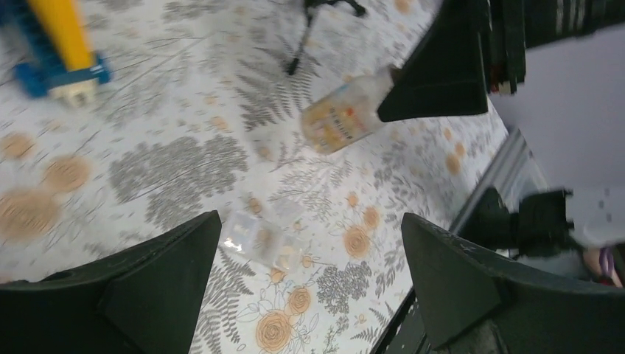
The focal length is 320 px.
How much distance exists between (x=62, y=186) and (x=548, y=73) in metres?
0.792

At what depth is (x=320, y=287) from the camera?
365mm

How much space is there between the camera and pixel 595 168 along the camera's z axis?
0.664m

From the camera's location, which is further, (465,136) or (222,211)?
(465,136)

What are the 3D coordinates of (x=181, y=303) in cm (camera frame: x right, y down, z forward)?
(-4.5, 4.2, 10.7)

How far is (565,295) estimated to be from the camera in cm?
5.2

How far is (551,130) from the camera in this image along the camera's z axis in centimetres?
67.3

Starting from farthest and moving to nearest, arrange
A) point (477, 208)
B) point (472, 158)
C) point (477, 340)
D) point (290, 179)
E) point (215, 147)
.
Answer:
point (472, 158) > point (477, 208) > point (290, 179) > point (215, 147) > point (477, 340)

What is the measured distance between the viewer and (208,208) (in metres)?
0.317

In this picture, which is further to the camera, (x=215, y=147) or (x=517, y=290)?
(x=215, y=147)

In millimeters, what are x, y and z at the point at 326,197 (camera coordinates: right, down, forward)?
(16, 21, 396)

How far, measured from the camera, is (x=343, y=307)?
1.229ft

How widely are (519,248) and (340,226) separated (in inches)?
11.18

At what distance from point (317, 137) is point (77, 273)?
222mm

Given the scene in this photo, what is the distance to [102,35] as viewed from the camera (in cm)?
29.8

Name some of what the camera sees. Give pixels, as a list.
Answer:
- clear jar [337, 118]

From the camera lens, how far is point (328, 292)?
0.368m

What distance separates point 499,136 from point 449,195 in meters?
0.239
